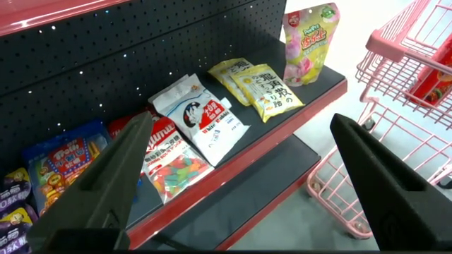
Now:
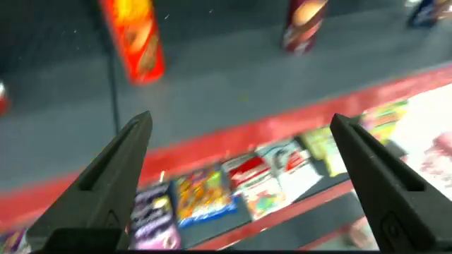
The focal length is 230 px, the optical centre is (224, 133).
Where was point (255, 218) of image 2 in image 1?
[167, 199]
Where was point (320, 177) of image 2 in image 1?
[246, 128]
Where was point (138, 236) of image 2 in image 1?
out of view
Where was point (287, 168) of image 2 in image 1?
[202, 123]
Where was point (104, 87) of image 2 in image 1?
out of view
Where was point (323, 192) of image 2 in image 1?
[255, 144]
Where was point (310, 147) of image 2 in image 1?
[234, 94]
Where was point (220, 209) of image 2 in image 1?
hidden
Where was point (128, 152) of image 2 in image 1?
on the gripper
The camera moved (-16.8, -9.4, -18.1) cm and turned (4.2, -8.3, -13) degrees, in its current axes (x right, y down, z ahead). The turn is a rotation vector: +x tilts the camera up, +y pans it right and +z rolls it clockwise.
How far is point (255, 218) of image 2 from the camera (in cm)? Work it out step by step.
In image 1: (167, 199)
Lens distortion: small
Without the rotation = (167, 199) rotated by (-4.2, 8.3, 13) degrees = (185, 204)
Shift in x = 185 - 255 = -70 px
Pixels from centre = 185 - 224 = -39 px
Depth = (focal length * move right - pixels from centre * move ahead) / shift = (230 * (-16.8) - (-39) * (-18.1)) / (-70) = (-3864 - 705.9) / (-70) = -4569.9 / (-70) = 65.3 cm
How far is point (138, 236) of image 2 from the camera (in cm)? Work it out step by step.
In image 1: out of view, so can't triangulate
Estimated depth ~ 60.0 cm
